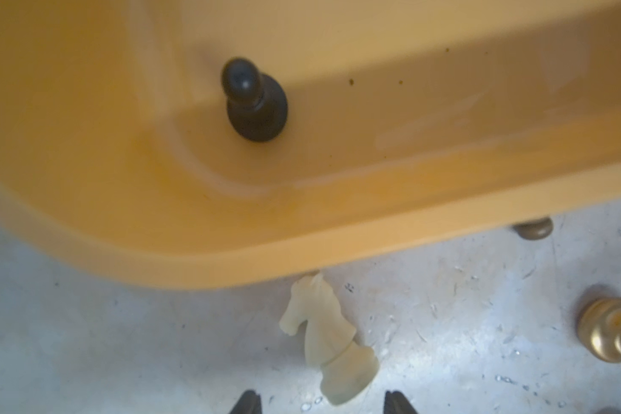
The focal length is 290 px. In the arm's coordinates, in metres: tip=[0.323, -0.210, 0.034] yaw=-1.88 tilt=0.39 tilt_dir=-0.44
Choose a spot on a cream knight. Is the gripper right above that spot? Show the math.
Cream knight: pixel (322, 323)
Where the gripper would land: (311, 372)
Gap right in the picture: about 0.005 m
Gap up in the picture: about 0.018 m
Picture right, in the arm's axes = (cos(yaw), sin(yaw)) = (cos(-1.88), sin(-1.88)) = (-0.304, -0.953)
Picture up, in the arm's axes = (-sin(yaw), cos(yaw)) = (0.953, -0.304)
Move = gap right * picture right + gap up * picture up = 0.005 * (-0.304, -0.953) + 0.018 * (0.953, -0.304) = (0.016, -0.010) m
New position = tip + move = (0.323, -0.210) + (0.016, -0.010) = (0.339, -0.220) m
Distance to move = sqrt(0.016^2 + (-0.010)^2) = 0.019 m
Lined up (within 0.02 m)? 0.019 < 0.02, so yes
